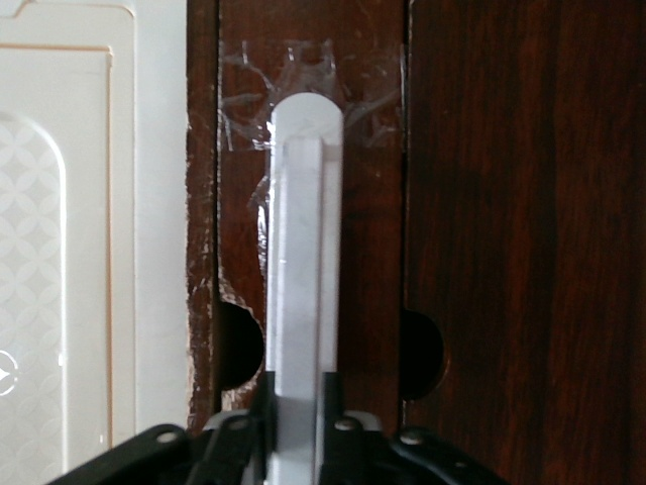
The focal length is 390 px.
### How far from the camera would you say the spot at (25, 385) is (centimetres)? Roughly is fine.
19

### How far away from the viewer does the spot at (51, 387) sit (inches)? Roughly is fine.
7

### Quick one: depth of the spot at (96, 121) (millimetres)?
184

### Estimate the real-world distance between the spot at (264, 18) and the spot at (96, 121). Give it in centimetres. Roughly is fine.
9

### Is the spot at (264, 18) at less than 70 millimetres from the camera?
no

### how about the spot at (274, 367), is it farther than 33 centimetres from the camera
no

